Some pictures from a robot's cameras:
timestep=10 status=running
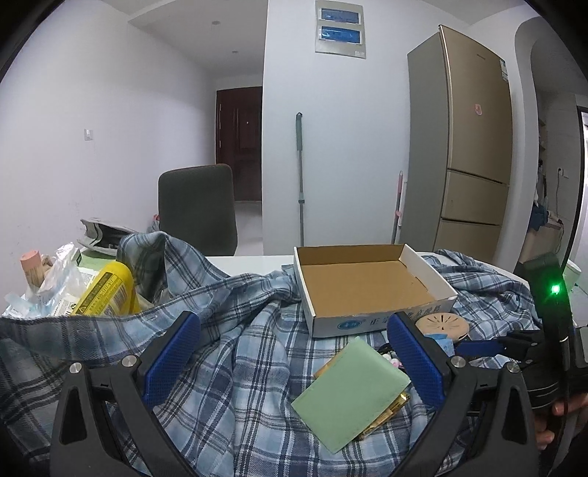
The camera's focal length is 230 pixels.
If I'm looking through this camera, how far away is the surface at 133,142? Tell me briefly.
Roughly 1.52m.
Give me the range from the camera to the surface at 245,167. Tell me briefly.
It's 3.74m away.
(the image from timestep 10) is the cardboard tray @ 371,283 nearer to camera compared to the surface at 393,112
yes
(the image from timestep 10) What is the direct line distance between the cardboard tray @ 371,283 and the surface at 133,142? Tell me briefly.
~2.23m
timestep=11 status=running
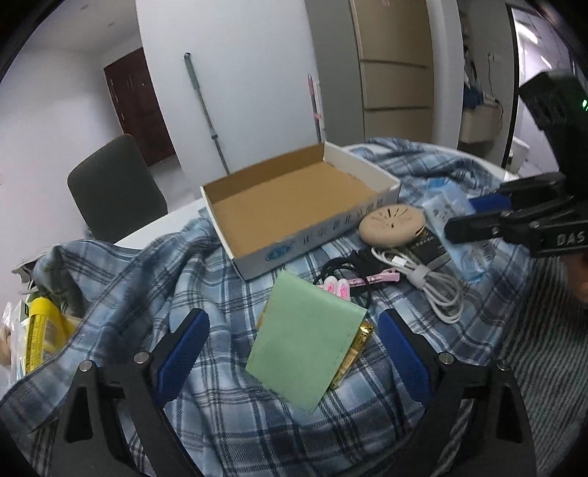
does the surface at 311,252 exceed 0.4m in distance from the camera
no
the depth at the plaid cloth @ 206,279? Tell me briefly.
That's 0.25m.
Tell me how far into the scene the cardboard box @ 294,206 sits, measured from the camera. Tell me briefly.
Its depth is about 0.32m.
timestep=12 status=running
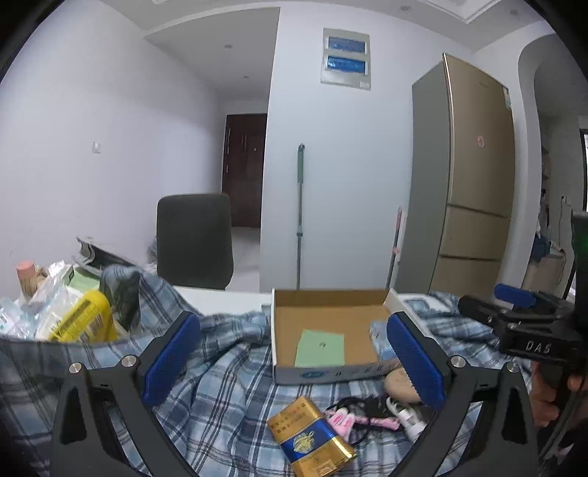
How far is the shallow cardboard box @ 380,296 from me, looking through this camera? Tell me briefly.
Looks like 0.43m.
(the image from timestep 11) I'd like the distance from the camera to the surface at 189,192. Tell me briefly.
Maybe 2.14m.
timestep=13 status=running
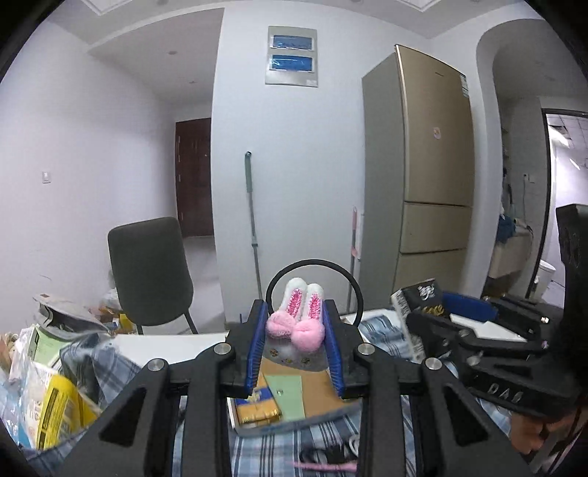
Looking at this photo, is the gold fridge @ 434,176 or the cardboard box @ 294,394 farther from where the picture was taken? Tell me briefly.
My answer is the gold fridge.
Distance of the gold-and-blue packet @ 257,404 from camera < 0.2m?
no
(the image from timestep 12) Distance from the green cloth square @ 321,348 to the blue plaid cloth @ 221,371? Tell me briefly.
Somewhere around 0.15m.
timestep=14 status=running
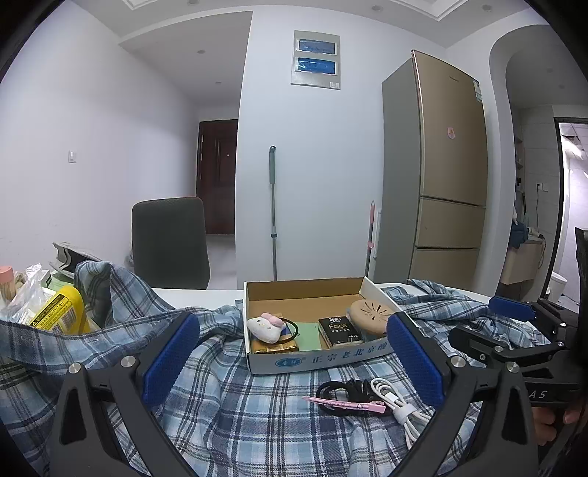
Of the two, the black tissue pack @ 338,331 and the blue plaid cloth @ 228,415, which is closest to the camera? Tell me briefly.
I'd say the blue plaid cloth.
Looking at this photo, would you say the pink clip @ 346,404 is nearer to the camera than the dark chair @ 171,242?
yes
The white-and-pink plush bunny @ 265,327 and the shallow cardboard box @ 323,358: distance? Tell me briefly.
Straight line: 0.08m.
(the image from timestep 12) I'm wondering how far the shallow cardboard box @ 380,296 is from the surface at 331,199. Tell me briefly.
approx 1.01m
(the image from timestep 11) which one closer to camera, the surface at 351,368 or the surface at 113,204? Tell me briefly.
The surface at 351,368 is closer to the camera.
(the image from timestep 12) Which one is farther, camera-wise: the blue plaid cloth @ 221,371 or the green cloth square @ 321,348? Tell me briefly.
The green cloth square is further away.
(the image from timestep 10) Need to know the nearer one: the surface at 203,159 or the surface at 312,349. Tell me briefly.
The closer one is the surface at 312,349.
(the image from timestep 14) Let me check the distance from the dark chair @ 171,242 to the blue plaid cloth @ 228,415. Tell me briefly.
0.91m
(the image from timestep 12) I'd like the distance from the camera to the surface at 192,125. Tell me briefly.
It's roughly 2.48m from the lens.
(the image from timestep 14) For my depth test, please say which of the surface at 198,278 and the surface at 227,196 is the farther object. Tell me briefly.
The surface at 227,196 is more distant.
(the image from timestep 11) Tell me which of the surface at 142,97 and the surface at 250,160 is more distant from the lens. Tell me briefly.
My answer is the surface at 142,97.
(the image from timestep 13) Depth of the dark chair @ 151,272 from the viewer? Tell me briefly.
0.86m, roughly.
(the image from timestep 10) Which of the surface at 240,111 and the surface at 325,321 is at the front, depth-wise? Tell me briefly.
Looks like the surface at 325,321.
